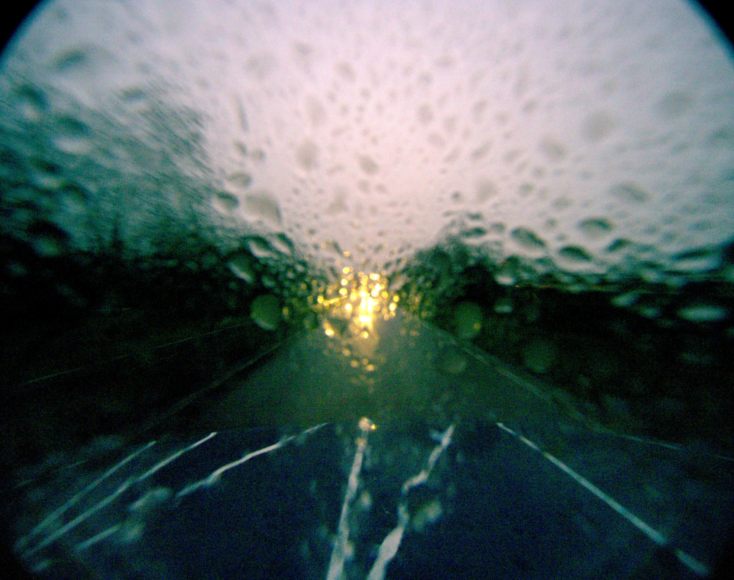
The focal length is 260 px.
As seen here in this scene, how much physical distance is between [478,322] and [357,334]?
18.3 feet

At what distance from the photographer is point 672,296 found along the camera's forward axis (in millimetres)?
8243

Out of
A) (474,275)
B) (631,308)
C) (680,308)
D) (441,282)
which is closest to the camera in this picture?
(680,308)

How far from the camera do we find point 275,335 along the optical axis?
9.28 m

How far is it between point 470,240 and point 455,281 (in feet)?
14.5

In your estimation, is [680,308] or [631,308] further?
[631,308]

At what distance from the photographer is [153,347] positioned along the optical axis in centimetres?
621

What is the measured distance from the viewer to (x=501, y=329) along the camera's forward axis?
999 cm

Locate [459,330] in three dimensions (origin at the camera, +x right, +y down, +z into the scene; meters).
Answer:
(3.32, 1.38, 9.40)

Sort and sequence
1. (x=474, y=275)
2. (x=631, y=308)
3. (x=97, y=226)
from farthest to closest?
(x=97, y=226) → (x=474, y=275) → (x=631, y=308)

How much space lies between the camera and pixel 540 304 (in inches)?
510

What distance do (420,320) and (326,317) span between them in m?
6.46

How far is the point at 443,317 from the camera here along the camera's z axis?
14.1 meters

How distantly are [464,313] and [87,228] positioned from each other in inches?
2094

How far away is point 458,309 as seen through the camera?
18.8 m

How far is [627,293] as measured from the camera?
9.89 m

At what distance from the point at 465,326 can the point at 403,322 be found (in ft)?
9.31

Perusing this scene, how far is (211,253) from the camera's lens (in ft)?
99.0

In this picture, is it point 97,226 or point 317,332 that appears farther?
point 97,226

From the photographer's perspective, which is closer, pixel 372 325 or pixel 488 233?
pixel 372 325

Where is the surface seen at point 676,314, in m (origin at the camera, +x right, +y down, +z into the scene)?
(8.66, 0.60, 7.25)

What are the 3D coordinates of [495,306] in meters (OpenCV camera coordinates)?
(8.08, 0.84, 16.37)

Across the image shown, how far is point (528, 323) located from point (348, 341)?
7945mm
